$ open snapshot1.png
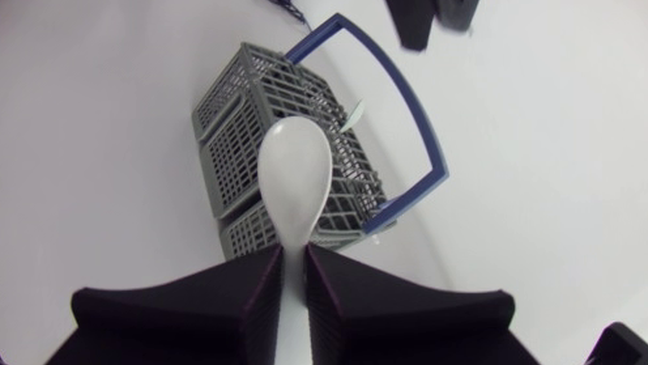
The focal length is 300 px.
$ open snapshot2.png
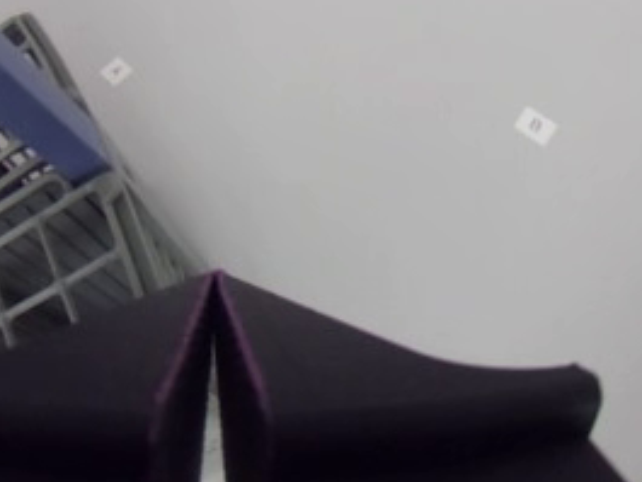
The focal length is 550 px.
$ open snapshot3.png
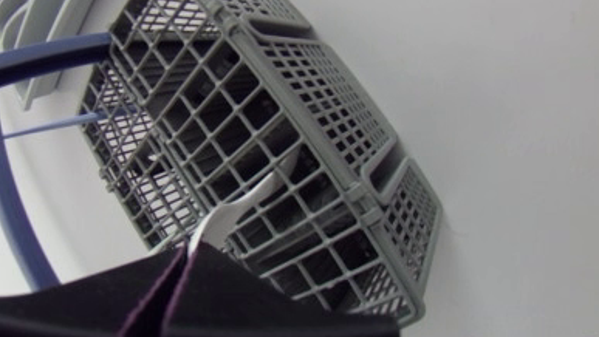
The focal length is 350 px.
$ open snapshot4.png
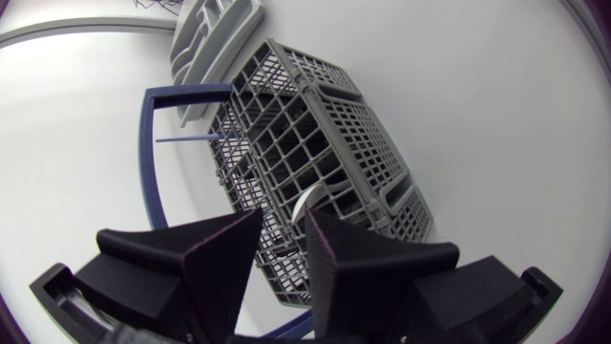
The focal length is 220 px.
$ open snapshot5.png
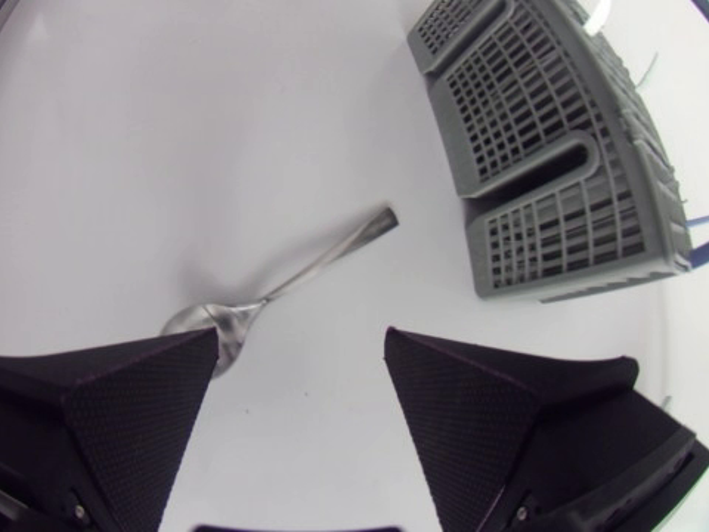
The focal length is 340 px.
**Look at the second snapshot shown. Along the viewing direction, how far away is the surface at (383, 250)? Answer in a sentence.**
The surface at (383, 250) sits about 23.7 centimetres away.

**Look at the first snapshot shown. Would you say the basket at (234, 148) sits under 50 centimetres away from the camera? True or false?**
True

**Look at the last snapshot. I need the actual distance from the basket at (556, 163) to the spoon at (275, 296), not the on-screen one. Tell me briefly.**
Estimated: 14.7 centimetres.

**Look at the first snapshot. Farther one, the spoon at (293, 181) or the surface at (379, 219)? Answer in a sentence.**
The surface at (379, 219) is the farther one.

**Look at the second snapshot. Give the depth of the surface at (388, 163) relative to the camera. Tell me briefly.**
Roughly 25.2 centimetres from the viewpoint.

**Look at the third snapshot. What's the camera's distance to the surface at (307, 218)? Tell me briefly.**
About 15.3 centimetres.

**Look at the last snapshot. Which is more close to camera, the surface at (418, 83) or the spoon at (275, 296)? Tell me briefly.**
The spoon at (275, 296).

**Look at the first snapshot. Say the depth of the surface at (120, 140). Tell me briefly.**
Roughly 24.5 centimetres from the viewpoint.

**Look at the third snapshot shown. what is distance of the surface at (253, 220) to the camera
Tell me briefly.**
16.6 centimetres.

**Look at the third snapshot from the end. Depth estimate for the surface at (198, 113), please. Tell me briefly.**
About 16.4 centimetres.

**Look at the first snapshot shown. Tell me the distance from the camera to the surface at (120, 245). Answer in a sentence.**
That's 20.2 centimetres.

